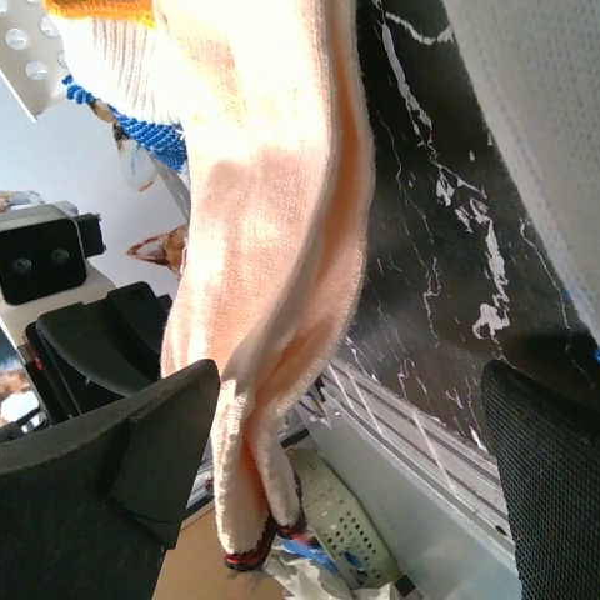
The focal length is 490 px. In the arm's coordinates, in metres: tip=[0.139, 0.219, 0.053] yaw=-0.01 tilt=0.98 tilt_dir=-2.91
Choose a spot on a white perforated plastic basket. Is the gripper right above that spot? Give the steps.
White perforated plastic basket: pixel (14, 30)
Going straight down, the gripper lands at: (454, 302)
Error right in the picture ≈ -0.207 m
Error up in the picture ≈ 0.013 m
Picture right, in the arm's axes = (cos(yaw), sin(yaw)) = (cos(-0.01), sin(-0.01)) = (1.000, -0.010)
Picture up, in the arm's axes = (-sin(yaw), cos(yaw)) = (0.010, 1.000)
Move = error right × picture right + error up × picture up = -0.207 × (1.000, -0.010) + 0.013 × (0.010, 1.000) = (-0.207, 0.015) m
Target = tip + move = (0.139, 0.219) + (-0.207, 0.015) = (-0.068, 0.234) m
Length of the move = √((-0.207)² + 0.015²) = 0.208 m
Lined up (within 0.02 m)? 0.208 ≥ 0.02, so no
